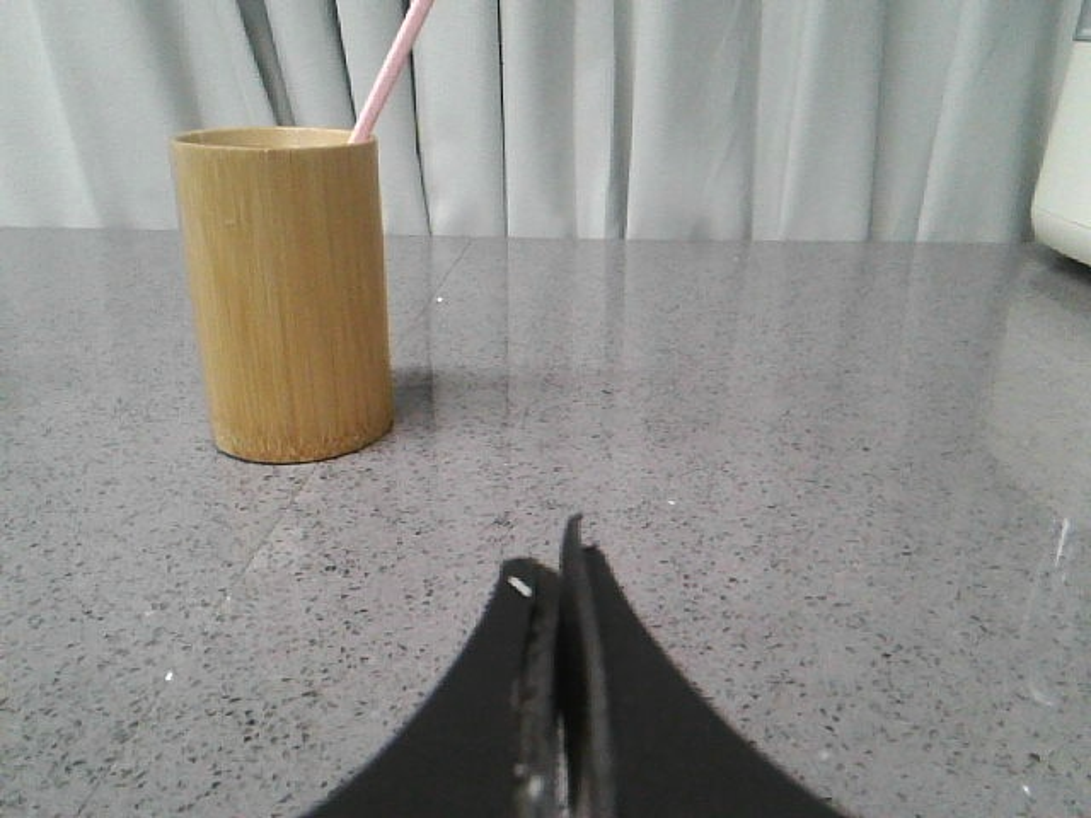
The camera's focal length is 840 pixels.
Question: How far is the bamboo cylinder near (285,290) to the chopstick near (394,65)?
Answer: roughly 10.5 cm

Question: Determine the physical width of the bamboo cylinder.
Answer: roughly 7.7 cm

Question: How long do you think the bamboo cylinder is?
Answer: roughly 15.1 cm

